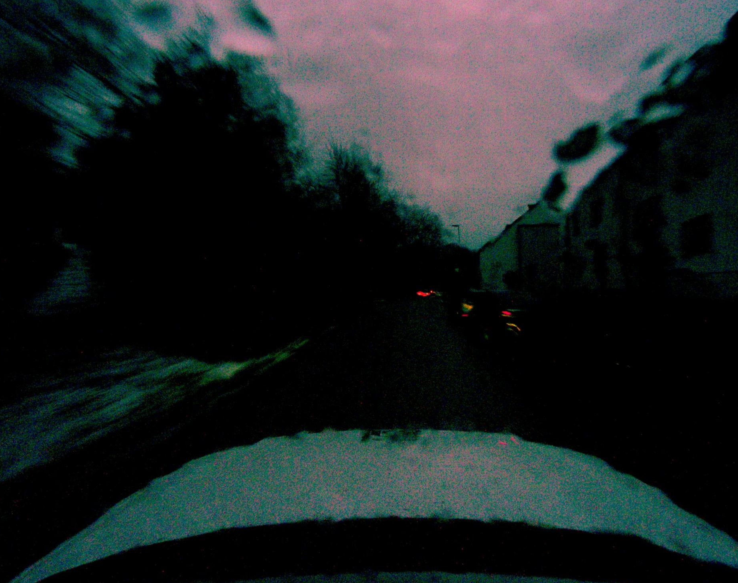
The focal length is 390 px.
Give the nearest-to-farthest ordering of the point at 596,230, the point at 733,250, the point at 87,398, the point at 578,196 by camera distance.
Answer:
the point at 87,398 → the point at 733,250 → the point at 596,230 → the point at 578,196

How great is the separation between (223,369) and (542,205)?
3957 cm

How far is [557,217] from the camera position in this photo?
38537 mm

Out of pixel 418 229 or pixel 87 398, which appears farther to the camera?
pixel 418 229

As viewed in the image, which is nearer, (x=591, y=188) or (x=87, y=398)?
(x=87, y=398)

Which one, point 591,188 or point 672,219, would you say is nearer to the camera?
point 672,219

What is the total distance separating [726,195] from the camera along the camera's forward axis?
498 inches

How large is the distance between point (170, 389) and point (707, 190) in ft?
58.5

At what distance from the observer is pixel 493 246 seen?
4026 centimetres

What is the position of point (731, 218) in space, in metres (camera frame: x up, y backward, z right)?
(2.43, -12.48, 12.25)

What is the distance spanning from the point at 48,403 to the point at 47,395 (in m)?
0.20

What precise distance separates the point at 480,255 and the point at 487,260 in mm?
992

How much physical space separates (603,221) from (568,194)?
5237 millimetres

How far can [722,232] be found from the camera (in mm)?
12931

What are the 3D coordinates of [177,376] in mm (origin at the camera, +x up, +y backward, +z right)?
(-1219, -5789, -2784)

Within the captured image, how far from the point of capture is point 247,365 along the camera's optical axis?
7118 mm

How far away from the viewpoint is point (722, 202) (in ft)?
42.1

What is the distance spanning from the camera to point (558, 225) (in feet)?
123

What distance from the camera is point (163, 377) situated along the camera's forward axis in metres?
5.83

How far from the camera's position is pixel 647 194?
1709cm

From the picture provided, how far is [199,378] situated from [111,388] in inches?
41.7

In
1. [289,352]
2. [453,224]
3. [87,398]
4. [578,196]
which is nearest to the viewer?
[87,398]

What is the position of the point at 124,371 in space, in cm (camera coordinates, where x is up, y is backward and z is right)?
(-116, -592, -361)
